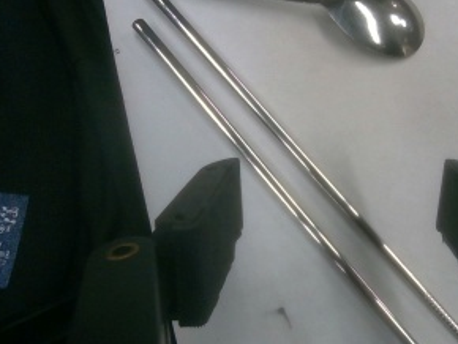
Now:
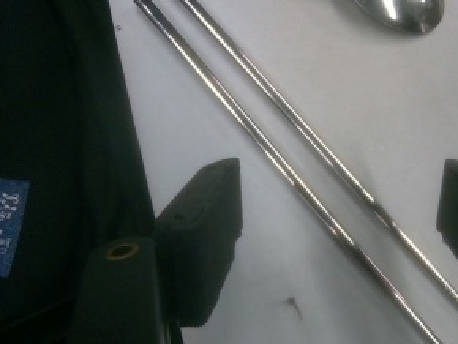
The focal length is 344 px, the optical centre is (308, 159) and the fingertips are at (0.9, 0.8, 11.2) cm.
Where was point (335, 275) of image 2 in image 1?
[322, 286]
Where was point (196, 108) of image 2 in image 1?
[191, 127]
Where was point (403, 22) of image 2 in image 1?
[386, 47]
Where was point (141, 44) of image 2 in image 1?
[139, 67]
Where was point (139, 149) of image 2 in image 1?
[137, 166]
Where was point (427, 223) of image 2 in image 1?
[410, 235]
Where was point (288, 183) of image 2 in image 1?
[277, 199]
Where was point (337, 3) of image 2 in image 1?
[324, 30]
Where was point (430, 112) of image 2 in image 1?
[412, 131]
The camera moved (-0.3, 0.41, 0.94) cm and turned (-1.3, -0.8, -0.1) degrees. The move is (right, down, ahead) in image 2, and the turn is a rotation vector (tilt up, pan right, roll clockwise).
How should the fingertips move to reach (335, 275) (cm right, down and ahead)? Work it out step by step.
In image 1: (322, 286)
Lens distortion: small
Without the rotation = (322, 286) rotated by (1.3, 0.8, 0.1) degrees = (326, 277)
Disparity in x = 326 - 335 = -9 px, too small to triangulate
Depth by eye ≈ 13.9 cm
Right of the camera = (x - centre x) * depth / focal length = (335 - 308) * 13.9 / 344 = 1.1 cm
Down from the camera = (y - centre y) * depth / focal length = (275 - 159) * 13.9 / 344 = 4.7 cm
Offset = (right, down, depth) - fingertips = (1.1, 4.7, 13.9) - (0.9, 0.8, 11.2) = (0.2, 3.9, 2.7) cm
Would closing now pinch that exact spot? no
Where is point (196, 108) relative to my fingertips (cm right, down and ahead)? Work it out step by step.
In image 1: (191, 127)
Lens distortion: small
Without the rotation = (191, 127) rotated by (1.3, 0.8, 0.1) degrees = (196, 119)
Disparity in y = 119 - 108 = 11 px
Pixels from centre = 119 - 159 = -40 px
Depth = (focal length * move down - pixels from centre * move ahead) / disparity = (344 * 0.41 - (-40) * 0.94) / 11 = (141.04 - (-37.6)) / 11 = 178.64 / 11 = 16.2 cm
Right of the camera = (x - centre x) * depth / focal length = (196 - 308) * 16.2 / 344 = -5.3 cm
Down from the camera = (y - centre y) * depth / focal length = (108 - 159) * 16.2 / 344 = -2.4 cm
Offset = (right, down, depth) - fingertips = (-5.3, -2.4, 16.2) - (0.9, 0.8, 11.2) = (-6.2, -3.2, 5.0) cm
Would closing now pinch that exact spot? no
